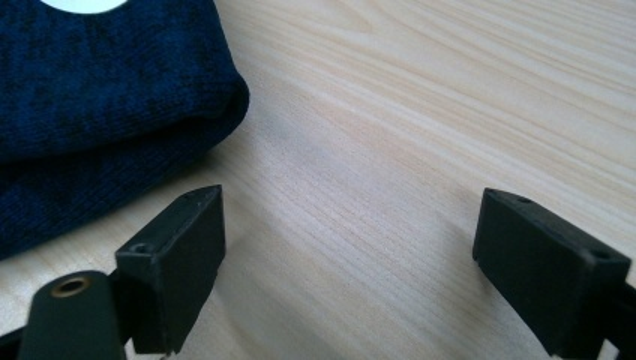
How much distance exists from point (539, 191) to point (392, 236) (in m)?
0.057

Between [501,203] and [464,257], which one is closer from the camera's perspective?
[501,203]

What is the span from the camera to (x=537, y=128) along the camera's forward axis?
0.422ft

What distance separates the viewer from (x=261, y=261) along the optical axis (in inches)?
4.12

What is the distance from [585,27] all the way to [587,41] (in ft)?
0.033

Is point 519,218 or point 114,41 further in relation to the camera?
point 114,41

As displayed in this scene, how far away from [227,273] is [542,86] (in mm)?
148

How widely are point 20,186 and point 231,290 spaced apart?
0.080m

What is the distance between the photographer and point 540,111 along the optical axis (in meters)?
0.133

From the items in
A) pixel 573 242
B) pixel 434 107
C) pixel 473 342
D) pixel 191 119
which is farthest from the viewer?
pixel 434 107

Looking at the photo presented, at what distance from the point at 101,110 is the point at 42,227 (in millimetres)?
43

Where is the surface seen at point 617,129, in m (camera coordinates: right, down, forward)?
(0.118, -0.020, 0.128)

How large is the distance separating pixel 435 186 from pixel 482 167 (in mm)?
20

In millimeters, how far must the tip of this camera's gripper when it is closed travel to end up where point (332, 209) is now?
5

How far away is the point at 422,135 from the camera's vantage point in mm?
127

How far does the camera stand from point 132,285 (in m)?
0.058

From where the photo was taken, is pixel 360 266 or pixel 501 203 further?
pixel 360 266

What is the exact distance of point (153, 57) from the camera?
0.121 meters

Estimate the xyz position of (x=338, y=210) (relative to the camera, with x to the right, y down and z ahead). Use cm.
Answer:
(0.7, 1.1, 11.3)

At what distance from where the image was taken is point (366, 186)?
0.117 m

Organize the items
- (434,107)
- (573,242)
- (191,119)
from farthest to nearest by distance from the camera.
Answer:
(434,107) > (191,119) > (573,242)

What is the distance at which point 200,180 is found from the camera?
0.391ft

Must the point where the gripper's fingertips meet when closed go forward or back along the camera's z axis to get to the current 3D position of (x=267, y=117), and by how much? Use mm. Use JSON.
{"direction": "forward", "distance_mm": 19}

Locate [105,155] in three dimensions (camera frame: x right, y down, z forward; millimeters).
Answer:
(-73, -8, 111)

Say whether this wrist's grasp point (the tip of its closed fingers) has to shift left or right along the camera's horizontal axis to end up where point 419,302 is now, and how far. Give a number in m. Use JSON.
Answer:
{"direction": "right", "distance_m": 0.022}

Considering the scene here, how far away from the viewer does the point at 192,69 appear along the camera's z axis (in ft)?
0.359

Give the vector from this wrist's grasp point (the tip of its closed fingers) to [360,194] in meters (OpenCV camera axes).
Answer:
(0.006, -0.001, 0.003)
